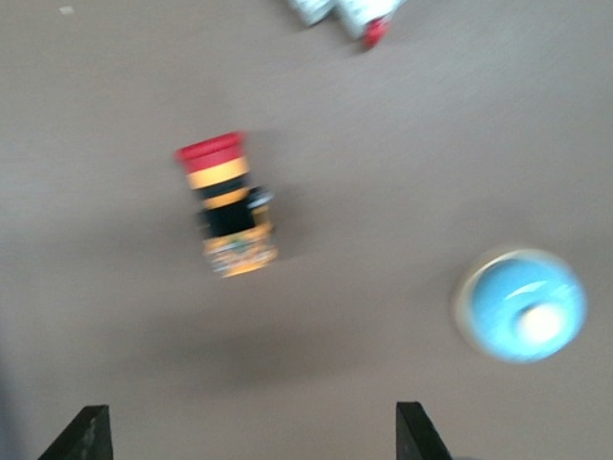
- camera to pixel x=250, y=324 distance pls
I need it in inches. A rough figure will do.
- 12 inches
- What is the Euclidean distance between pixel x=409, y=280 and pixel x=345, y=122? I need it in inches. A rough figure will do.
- 4 inches
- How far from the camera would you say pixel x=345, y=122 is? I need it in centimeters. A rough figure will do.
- 28 centimeters
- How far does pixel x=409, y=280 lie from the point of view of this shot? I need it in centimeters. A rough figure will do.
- 30 centimeters
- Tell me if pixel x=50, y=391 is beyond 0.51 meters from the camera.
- no
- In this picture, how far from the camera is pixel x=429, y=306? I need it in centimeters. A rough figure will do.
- 30 centimeters
